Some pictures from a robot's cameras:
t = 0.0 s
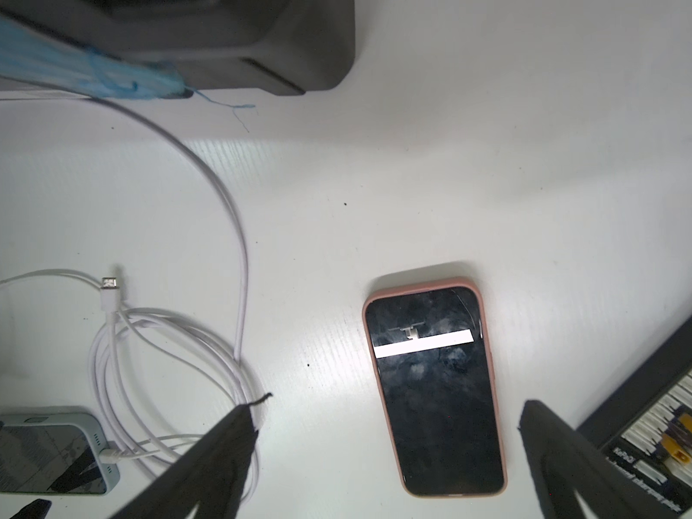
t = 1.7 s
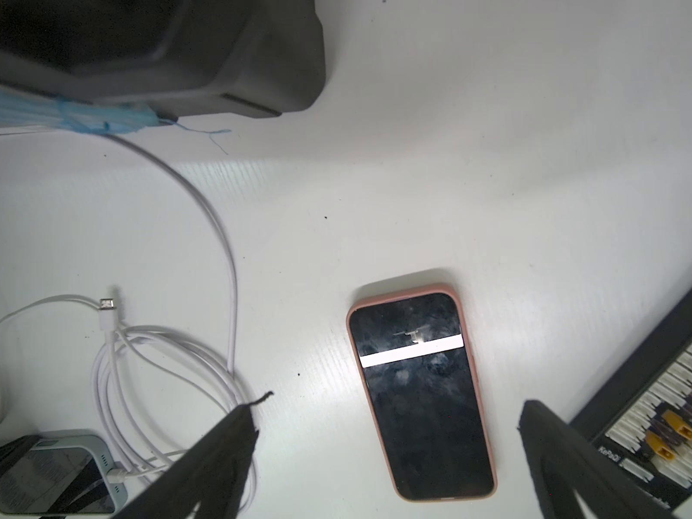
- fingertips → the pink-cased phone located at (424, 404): 11 cm.
